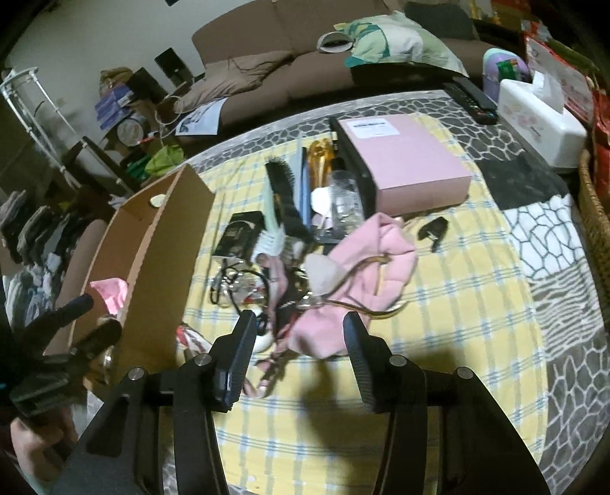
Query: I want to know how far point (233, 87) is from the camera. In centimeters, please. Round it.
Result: 81 cm
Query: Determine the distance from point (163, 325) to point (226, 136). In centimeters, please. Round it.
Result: 97 cm
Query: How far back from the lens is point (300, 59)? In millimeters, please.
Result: 884 mm
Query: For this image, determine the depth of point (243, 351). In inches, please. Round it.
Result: 3 in
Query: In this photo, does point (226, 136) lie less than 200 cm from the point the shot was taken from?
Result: yes
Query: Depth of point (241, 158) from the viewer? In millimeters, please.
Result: 446 mm
